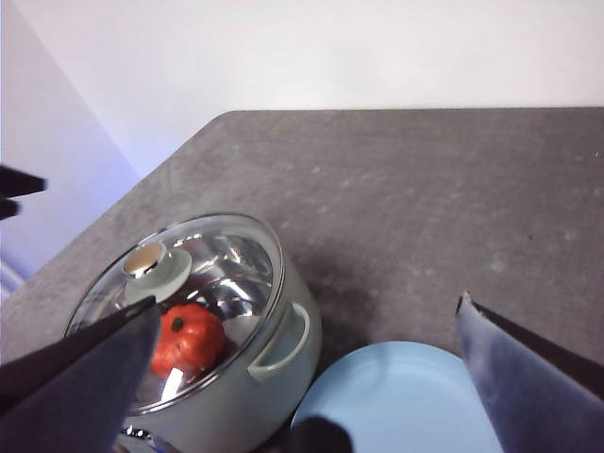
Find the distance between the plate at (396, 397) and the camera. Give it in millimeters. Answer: Roughly 410 mm.
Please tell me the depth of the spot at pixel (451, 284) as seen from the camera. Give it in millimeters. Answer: It's roughly 484 mm from the lens.
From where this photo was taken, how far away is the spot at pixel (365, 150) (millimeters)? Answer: I'd estimate 733 mm.
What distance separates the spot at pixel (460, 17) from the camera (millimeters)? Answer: 634 mm from the camera.
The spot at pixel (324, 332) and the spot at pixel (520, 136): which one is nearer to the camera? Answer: Looks like the spot at pixel (324, 332).
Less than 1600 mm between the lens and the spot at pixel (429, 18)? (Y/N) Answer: Y
